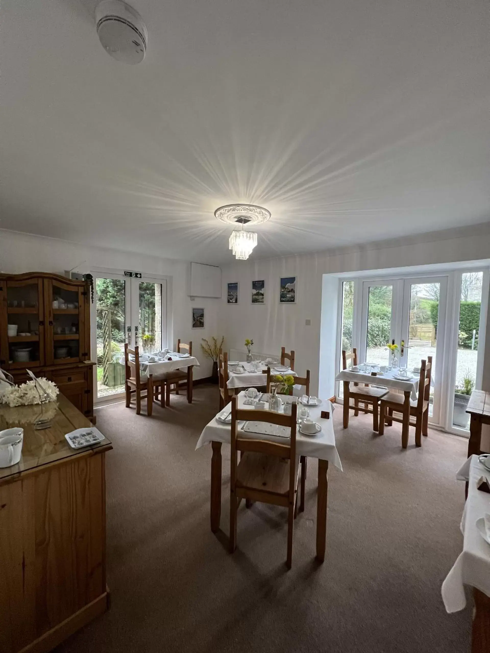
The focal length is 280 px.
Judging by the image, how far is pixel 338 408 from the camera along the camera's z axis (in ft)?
14.4

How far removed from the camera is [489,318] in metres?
3.04

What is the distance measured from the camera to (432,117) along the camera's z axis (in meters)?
1.26

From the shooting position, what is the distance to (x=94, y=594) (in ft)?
4.51

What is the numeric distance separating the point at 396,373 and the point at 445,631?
2.66m

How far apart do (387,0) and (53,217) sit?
3.08 meters

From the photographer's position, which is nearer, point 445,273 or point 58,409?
point 58,409

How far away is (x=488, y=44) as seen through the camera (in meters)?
0.92

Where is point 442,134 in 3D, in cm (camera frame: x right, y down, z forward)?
(99, -96, 138)

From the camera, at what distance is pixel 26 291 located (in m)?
3.22

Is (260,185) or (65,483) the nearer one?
(65,483)

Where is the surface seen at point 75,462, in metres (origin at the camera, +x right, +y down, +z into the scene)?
(-0.79, 0.64, 1.29)

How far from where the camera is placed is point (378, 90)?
1110 mm

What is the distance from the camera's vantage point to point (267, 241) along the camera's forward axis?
3.61m

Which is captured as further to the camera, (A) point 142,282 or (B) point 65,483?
(A) point 142,282

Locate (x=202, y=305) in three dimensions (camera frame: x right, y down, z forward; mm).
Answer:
(-856, -422, 5602)

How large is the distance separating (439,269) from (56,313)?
15.8ft

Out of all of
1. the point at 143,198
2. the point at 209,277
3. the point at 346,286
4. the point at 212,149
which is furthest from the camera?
the point at 209,277

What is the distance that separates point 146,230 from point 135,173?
54.7 inches

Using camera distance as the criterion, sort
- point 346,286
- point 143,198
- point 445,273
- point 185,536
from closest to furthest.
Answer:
1. point 185,536
2. point 143,198
3. point 445,273
4. point 346,286

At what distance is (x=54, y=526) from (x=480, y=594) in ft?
5.88

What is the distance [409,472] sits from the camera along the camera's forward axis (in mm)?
2678

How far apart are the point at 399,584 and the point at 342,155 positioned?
2.48 m
